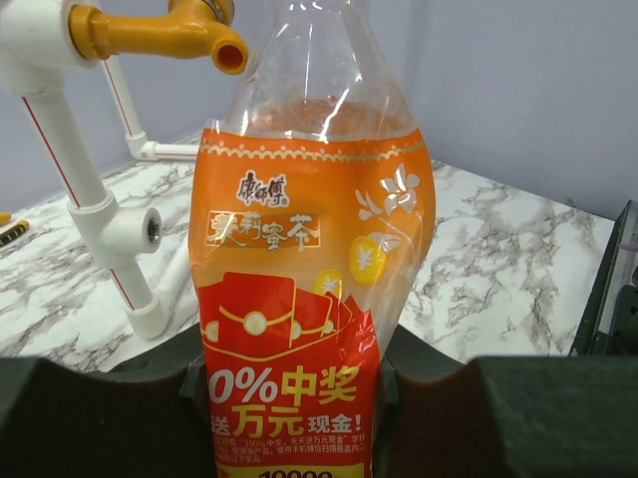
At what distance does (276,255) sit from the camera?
0.237 ft

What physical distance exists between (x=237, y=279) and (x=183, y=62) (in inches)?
30.08

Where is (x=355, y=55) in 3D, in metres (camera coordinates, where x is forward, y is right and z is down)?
(0.090, 0.008, -0.044)

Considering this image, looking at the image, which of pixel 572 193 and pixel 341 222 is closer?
pixel 341 222

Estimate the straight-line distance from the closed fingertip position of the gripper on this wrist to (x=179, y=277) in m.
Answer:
0.341

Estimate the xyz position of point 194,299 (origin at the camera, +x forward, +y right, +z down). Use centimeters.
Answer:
(45.7, -14.9, 6.5)

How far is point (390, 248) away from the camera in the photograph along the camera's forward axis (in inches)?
3.17

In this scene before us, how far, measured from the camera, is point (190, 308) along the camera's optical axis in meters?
0.446

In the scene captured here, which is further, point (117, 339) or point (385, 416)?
point (117, 339)

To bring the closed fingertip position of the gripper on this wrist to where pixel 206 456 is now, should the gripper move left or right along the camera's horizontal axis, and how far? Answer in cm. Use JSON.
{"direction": "left", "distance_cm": 1.7}

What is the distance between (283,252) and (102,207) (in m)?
0.276

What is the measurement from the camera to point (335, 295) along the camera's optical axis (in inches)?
2.91

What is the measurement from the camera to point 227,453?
79 mm

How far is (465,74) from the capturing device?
2.107ft

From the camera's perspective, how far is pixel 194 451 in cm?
7.3

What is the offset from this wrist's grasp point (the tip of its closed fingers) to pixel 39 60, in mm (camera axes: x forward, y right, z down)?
(68, -152, -122)

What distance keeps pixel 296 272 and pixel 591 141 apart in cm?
67.9

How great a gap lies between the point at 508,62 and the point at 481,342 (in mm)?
440

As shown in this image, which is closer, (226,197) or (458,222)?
(226,197)

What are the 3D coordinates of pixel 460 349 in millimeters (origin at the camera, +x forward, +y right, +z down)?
(408, 144, 110)

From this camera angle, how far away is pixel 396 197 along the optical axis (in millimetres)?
83

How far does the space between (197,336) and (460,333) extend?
383mm

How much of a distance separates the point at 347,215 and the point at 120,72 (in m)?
0.670

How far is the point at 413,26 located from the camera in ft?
2.132

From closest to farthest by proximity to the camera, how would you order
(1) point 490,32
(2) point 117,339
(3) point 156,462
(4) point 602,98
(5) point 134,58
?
(3) point 156,462 < (2) point 117,339 < (4) point 602,98 < (1) point 490,32 < (5) point 134,58

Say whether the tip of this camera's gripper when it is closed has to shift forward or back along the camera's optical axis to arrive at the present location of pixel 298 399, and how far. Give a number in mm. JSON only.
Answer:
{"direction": "back", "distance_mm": 73}

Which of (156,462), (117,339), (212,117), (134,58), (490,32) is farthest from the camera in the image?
(212,117)
